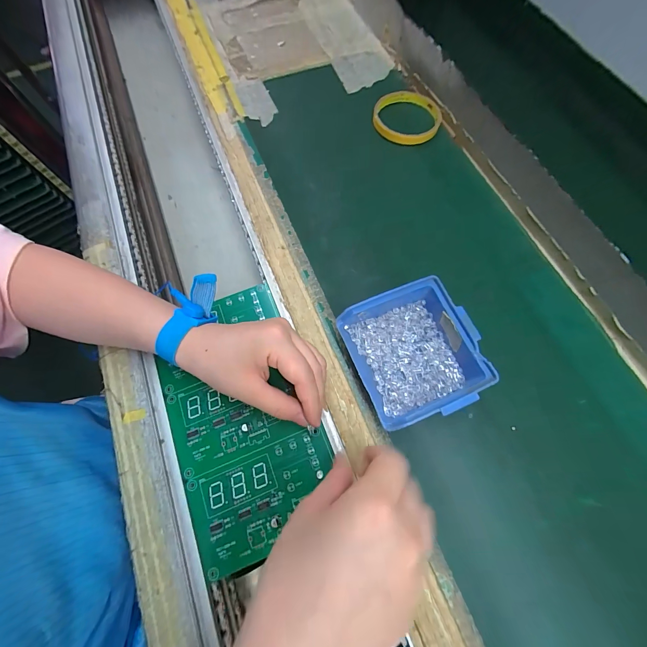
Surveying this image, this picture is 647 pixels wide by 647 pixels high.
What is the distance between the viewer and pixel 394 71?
44.0 cm

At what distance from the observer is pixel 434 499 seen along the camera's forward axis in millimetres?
263

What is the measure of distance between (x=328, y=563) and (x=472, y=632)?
16.2 cm

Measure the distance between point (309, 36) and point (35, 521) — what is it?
0.655m

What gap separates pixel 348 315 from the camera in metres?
0.262

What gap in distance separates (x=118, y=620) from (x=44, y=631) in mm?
108

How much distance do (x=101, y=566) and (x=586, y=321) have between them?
471mm

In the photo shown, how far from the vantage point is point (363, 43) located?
17.97 inches

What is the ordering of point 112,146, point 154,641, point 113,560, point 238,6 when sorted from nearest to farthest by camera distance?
point 154,641 < point 113,560 < point 112,146 < point 238,6

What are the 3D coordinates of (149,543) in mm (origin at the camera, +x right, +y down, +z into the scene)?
(-135, 171, 243)

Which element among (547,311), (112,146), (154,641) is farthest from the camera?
(112,146)

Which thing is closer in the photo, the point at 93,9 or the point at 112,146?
the point at 112,146

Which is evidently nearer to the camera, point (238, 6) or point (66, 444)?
point (66, 444)

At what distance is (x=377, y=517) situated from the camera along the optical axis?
0.153 metres

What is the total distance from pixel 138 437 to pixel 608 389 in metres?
0.417

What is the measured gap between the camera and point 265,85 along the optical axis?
432mm

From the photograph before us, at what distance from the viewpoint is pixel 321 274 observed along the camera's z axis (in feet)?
1.069

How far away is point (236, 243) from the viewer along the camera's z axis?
0.507 m

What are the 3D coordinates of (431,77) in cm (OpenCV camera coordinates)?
(13.4, -30.5, 38.7)

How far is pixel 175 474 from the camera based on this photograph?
0.266 m

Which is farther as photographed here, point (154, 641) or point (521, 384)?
point (521, 384)

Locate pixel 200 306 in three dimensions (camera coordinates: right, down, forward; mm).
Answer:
(-103, -15, 262)

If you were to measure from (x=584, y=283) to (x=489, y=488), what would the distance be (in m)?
0.212
